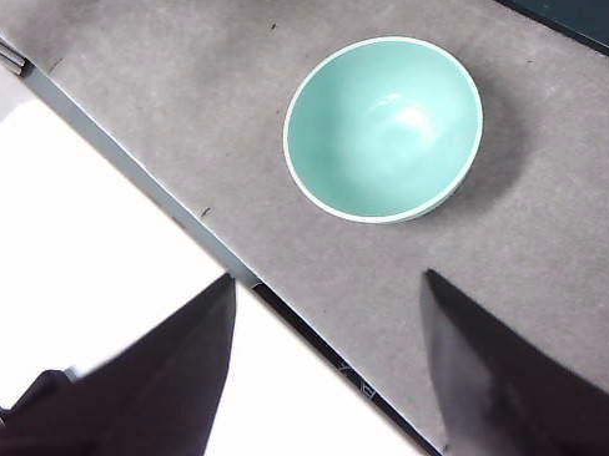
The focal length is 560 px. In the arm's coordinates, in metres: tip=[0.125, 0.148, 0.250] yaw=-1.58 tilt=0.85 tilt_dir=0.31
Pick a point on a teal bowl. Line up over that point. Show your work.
Teal bowl: pixel (383, 131)
Spot straight below the gripper: (463, 365)
Error right in the image ~ -0.037 m
Error up in the image ~ 0.150 m
Image right, in the arm's axes = (cos(yaw), sin(yaw)) = (cos(-1.58), sin(-1.58)) = (-0.009, -1.000)
Image up, in the arm's axes = (-sin(yaw), cos(yaw)) = (1.000, -0.009)
Move = error right * image right + error up * image up = -0.037 * (-0.009, -1.000) + 0.150 * (1.000, -0.009) = (0.150, 0.036) m
Target = tip + move = (0.125, 0.148) + (0.150, 0.036) = (0.275, 0.184) m
Distance to move = sqrt(0.150**2 + 0.036**2) = 0.154 m
Lined up to begin with (within 0.02 m)? 0.154 >= 0.02, so no
